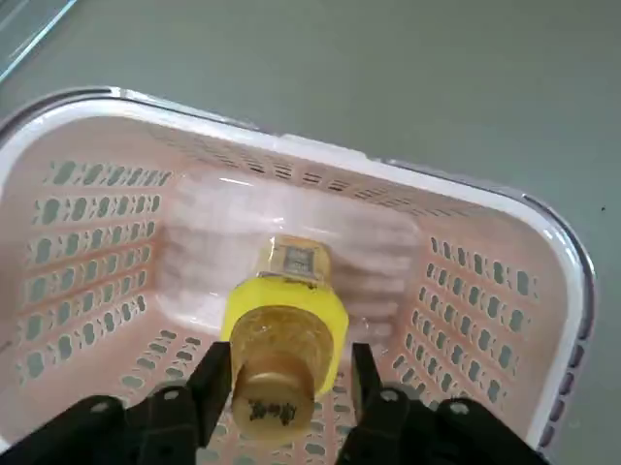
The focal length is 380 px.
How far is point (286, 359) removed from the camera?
0.469 feet

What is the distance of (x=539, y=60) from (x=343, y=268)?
0.257 m

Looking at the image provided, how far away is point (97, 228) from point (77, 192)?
37mm

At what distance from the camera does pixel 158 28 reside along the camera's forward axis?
1.044 ft

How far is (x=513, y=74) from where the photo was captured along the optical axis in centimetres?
33.4

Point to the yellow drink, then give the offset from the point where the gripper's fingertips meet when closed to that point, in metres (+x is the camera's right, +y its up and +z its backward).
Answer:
[288, 325], offset (-0.002, 0.013, -0.007)

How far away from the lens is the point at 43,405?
0.207 m

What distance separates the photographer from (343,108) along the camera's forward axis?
1.094ft

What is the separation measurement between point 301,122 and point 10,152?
0.726ft

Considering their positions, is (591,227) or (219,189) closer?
(219,189)

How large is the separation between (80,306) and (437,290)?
0.857ft

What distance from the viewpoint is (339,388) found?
321mm

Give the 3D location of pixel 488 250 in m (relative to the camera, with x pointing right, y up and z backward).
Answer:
(0.109, -0.008, -0.232)

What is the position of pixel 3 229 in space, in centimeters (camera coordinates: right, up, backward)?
(-14.1, 0.4, -17.0)

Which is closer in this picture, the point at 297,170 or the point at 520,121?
the point at 297,170

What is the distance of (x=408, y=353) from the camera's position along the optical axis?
1.083ft

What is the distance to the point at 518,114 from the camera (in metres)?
0.339
